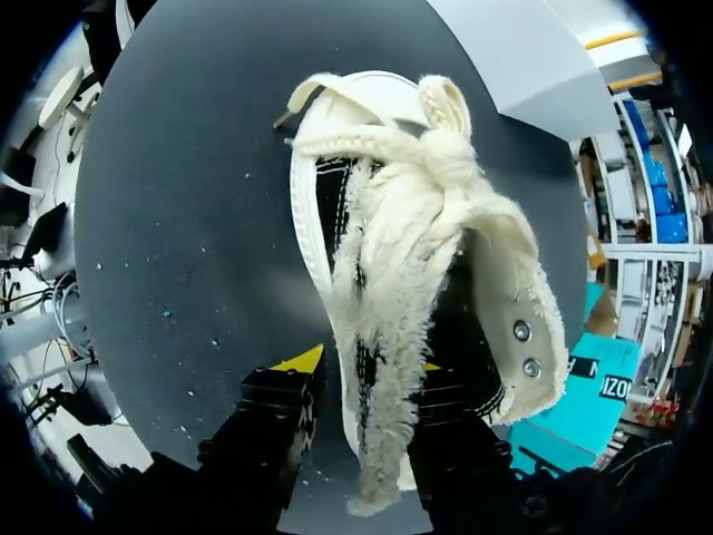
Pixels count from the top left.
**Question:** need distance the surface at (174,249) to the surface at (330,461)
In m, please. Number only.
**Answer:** 0.186

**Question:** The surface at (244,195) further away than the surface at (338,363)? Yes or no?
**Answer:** No

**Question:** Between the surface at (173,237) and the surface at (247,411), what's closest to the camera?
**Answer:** surface at (247,411)

